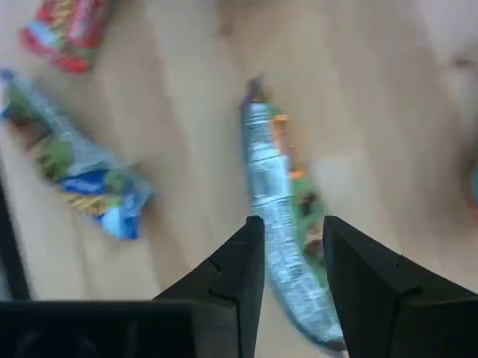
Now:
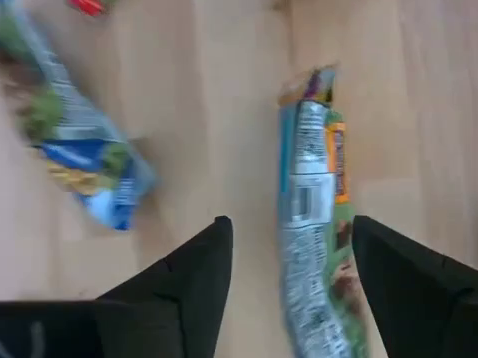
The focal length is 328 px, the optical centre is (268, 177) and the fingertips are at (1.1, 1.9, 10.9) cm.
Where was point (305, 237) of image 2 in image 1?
[271, 211]
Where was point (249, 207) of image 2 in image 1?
[230, 199]
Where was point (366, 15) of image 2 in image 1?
[292, 22]
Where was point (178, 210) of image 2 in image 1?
[177, 214]
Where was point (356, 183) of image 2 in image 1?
[312, 161]
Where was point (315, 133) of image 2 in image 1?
[260, 126]
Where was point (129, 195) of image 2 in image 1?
[132, 208]
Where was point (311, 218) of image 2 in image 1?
[273, 195]
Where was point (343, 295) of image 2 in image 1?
[315, 253]
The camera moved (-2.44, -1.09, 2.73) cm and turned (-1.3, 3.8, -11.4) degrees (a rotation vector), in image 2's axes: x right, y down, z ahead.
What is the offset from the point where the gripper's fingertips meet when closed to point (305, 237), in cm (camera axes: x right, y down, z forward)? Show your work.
Same point in image 1: (271, 211)
Lens distortion: small
With the camera's turn undone = (271, 211) rotated by (1.3, -3.8, 11.4) degrees = (243, 201)
Parallax in x = 243 - 305 = -62 px
Pixels from centre = 243 - 268 = -25 px
Depth = (focal length × move right - pixels from centre × move ahead) / parallax = (328 × (-2.44) - (-25) × 2.73) / (-62) = (-800.32 - (-68.25)) / (-62) = -732.07 / (-62) = 11.8 cm
Right of the camera = (x - centre x) × depth / focal length = (305 - 268) × 11.8 / 328 = 1.3 cm
Down from the camera = (y - centre y) × depth / focal length = (237 - 177) × 11.8 / 328 = 2.2 cm
From the fingertips = (right, down, depth) - fingertips = (1.3, 2.2, 11.8) - (1.1, 1.9, 10.9) = (0.2, 0.3, 0.9) cm
Would the fingertips close on that exact spot? maybe
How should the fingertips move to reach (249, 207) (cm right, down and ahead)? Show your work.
Same point in image 1: (230, 199)
Lens distortion: small
With the camera's turn undone = (230, 199) rotated by (1.3, -3.8, 11.4) degrees = (205, 182)
Parallax in x = 205 - 249 = -44 px
Pixels from centre = 205 - 268 = -63 px
Depth = (focal length × move right - pixels from centre × move ahead) / parallax = (328 × (-2.44) - (-63) × 2.73) / (-44) = (-800.32 - (-171.99)) / (-44) = -628.33 / (-44) = 14.3 cm
Right of the camera = (x - centre x) × depth / focal length = (249 - 268) × 14.3 / 328 = -0.8 cm
Down from the camera = (y - centre y) × depth / focal length = (207 - 177) × 14.3 / 328 = 1.3 cm
From the fingertips = (right, down, depth) - fingertips = (-0.8, 1.3, 14.3) - (1.1, 1.9, 10.9) = (-1.9, -0.6, 3.4) cm
Would the fingertips close on that exact spot? no
